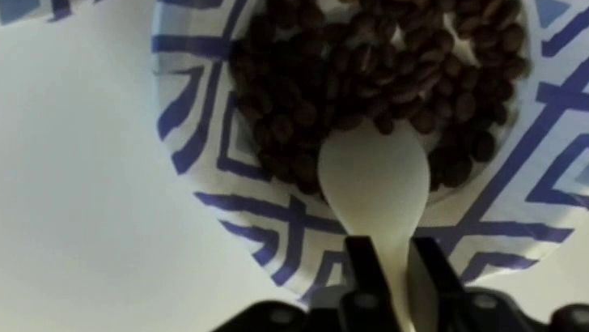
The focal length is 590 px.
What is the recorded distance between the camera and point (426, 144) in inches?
8.08

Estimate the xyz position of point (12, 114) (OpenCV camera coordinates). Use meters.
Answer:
(-0.088, -0.016, 0.186)

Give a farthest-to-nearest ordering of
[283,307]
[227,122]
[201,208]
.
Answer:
[201,208] > [227,122] > [283,307]

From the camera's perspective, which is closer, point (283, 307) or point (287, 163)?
point (283, 307)

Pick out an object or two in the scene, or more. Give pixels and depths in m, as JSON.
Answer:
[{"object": "bowl", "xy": [584, 111], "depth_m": 0.188}, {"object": "beans", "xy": [378, 45], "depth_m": 0.194}]

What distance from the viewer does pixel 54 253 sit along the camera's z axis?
0.198 m

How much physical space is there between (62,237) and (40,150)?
3.0 cm

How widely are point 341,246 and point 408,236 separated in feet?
0.087

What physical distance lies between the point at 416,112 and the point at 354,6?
3.9 centimetres

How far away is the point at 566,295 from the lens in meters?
0.246

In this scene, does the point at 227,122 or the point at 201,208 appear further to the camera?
the point at 201,208

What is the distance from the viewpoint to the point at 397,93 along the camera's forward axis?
195mm

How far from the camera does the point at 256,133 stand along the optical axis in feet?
0.623

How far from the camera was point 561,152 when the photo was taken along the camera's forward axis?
191 millimetres

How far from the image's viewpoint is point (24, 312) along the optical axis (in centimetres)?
20.0

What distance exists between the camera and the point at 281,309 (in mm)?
119

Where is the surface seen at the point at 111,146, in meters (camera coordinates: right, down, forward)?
(-0.060, -0.006, 0.195)
